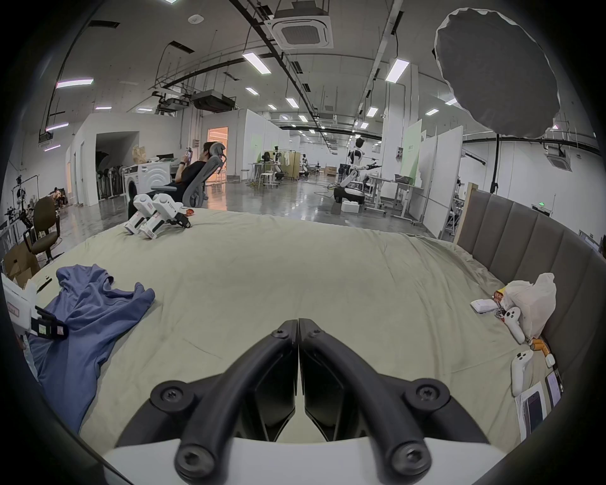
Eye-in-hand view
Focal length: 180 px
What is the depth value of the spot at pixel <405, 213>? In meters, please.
3.617
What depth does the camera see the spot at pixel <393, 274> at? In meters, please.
0.511
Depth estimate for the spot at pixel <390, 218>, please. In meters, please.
3.303
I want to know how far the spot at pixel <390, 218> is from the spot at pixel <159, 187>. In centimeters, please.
365.5
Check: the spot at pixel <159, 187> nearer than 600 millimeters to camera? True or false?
False
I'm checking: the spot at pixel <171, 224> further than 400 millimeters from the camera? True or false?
True
